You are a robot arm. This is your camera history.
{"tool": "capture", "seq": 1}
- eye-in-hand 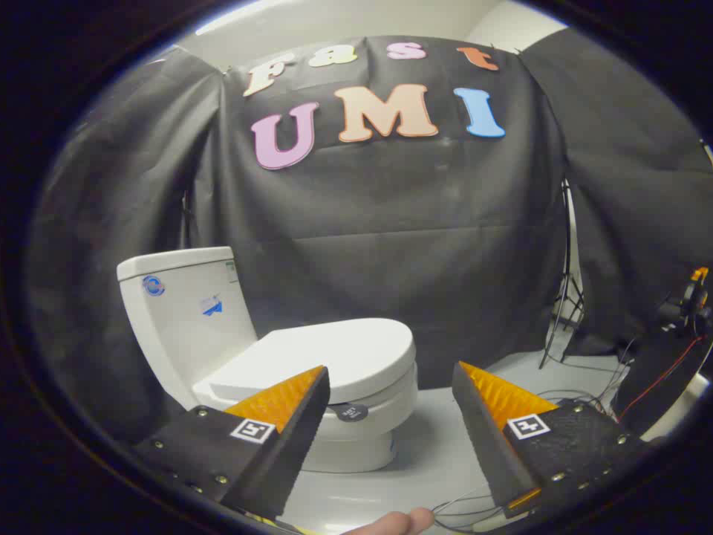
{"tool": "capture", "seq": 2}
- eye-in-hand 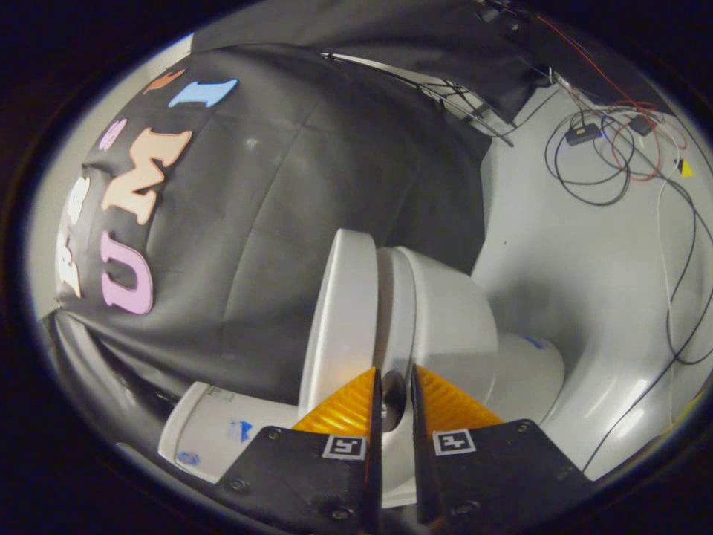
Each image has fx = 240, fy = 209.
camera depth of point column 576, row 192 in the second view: 41.7 cm
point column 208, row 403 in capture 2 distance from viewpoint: 39.1 cm
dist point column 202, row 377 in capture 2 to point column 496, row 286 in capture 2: 109.2 cm
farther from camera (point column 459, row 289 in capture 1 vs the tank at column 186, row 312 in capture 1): point column 459, row 289 in capture 1
